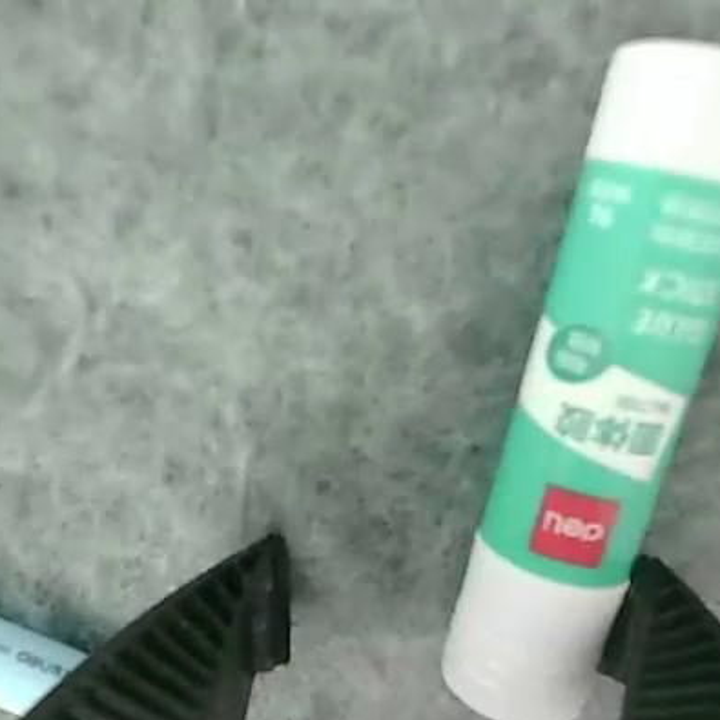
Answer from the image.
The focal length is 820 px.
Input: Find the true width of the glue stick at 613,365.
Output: 0.8 inches
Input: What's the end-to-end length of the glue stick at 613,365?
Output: 3.3 inches
